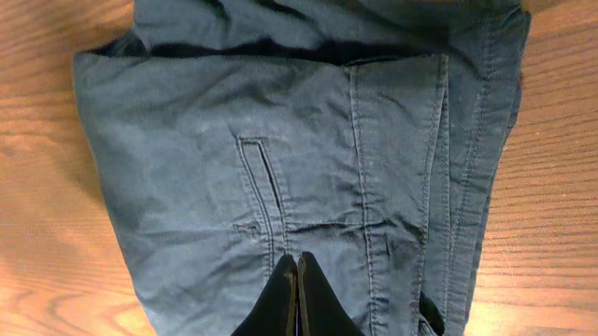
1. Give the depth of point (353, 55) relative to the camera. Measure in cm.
16.6 centimetres.
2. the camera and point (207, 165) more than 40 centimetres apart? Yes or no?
No.
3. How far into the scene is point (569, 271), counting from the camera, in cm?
17.8 centimetres.
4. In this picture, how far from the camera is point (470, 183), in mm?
172 millimetres.
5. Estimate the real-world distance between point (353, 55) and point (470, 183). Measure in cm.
9.8 centimetres.
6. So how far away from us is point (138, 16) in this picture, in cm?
19.7 centimetres.
